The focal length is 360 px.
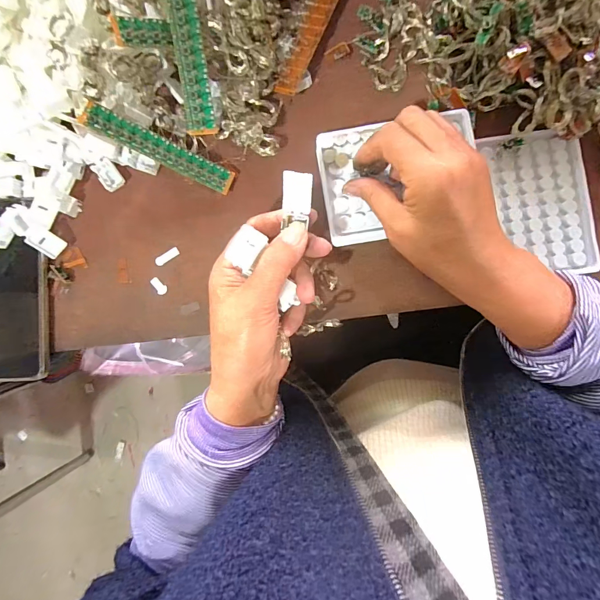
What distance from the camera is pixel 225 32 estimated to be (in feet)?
0.895

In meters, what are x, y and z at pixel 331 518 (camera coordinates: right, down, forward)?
(0.019, 0.133, 0.226)

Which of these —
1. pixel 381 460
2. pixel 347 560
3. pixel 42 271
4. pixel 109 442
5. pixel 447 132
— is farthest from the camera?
pixel 109 442

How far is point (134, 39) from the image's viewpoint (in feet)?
0.840

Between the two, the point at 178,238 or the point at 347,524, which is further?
the point at 178,238

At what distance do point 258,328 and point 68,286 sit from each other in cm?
20.9

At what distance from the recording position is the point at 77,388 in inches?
44.11

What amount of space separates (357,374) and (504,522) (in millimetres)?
240

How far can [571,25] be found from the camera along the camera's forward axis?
0.866 ft

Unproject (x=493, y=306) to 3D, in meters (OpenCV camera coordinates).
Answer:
(0.137, 0.004, 0.251)

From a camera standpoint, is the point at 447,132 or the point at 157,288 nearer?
the point at 447,132

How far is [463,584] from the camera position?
19.7 centimetres

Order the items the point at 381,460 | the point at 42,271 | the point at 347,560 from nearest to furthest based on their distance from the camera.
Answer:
the point at 347,560, the point at 381,460, the point at 42,271

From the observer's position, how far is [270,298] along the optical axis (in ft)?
0.787

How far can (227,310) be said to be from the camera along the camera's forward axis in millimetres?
249

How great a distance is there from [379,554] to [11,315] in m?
0.370

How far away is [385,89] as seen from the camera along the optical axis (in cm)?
31.7

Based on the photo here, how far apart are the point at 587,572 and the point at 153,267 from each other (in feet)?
1.168

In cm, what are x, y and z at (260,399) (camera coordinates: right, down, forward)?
(-2.9, 7.4, 27.2)

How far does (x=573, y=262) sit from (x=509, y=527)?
22.7 cm

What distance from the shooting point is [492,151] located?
0.309 m

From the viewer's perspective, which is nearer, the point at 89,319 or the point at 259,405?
the point at 259,405

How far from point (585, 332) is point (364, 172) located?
0.639 ft
